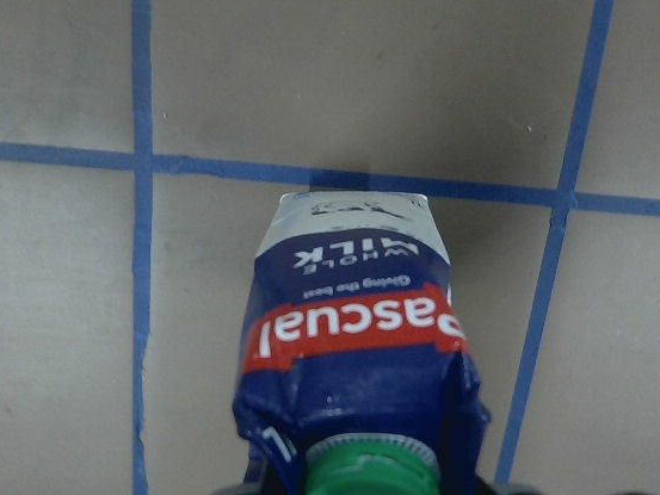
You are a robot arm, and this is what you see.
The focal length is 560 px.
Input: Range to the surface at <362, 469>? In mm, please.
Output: 114
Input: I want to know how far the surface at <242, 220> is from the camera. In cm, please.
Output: 31.6
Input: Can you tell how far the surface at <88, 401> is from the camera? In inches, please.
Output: 13.4
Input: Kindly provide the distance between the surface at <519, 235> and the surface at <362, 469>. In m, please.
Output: 0.242
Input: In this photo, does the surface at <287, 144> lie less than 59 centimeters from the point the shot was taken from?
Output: Yes.
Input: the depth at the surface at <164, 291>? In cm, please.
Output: 32.5
